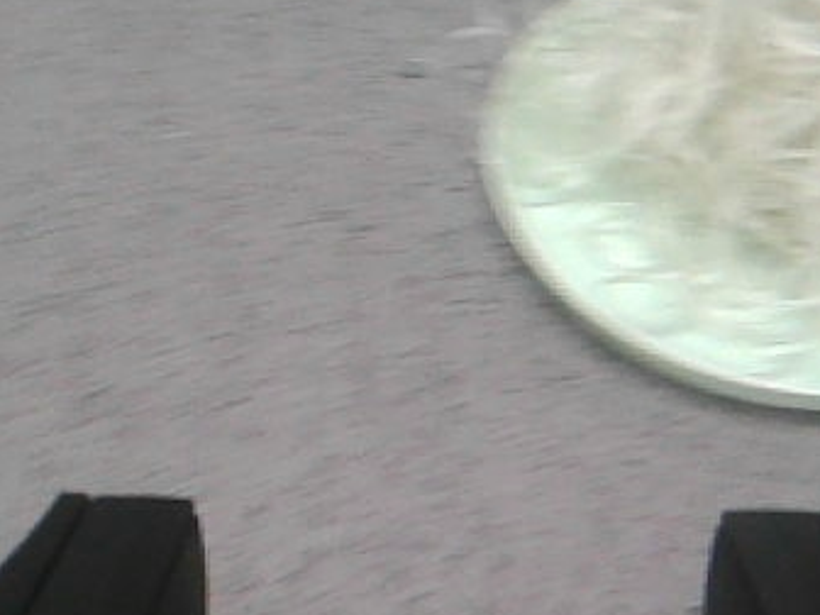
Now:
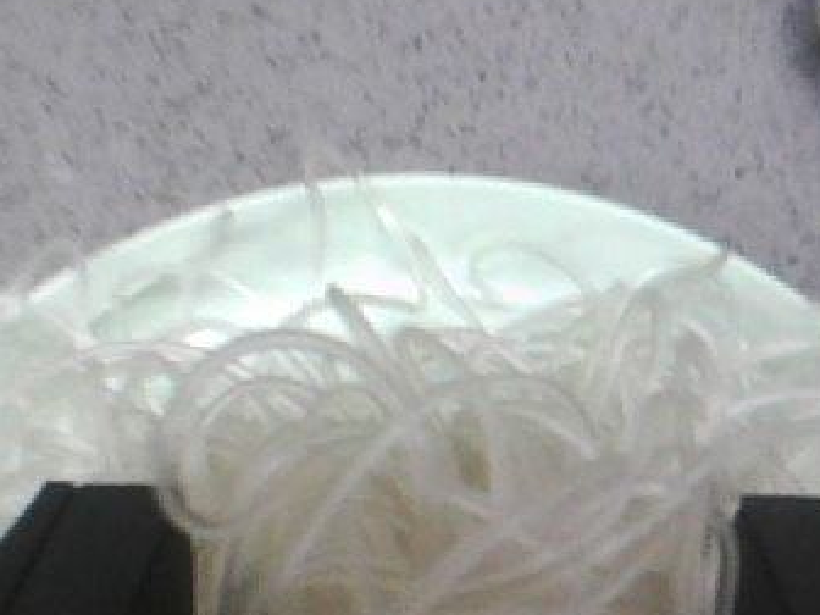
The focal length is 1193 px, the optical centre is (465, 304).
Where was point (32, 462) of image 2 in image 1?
[613, 37]
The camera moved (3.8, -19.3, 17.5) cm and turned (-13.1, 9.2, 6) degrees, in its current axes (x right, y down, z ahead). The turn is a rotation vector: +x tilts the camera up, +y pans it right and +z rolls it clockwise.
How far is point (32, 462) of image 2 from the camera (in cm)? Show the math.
In image 1: (613, 37)
Lens distortion: small
Without the rotation = (613, 37) rotated by (13.1, -9.2, -6) degrees = (378, -273)
Parallax in y = -273 - 462 = -735 px
Pixels from centre = -273 - 304 = -577 px
Depth = (focal length · move down - pixels from centre · move ahead) / parallax = (1193 · (-19.3) - (-577) · 17.5) / (-735) = (-23024.9 - (-10097.5)) / (-735) = -12927.4 / (-735) = 17.6 cm
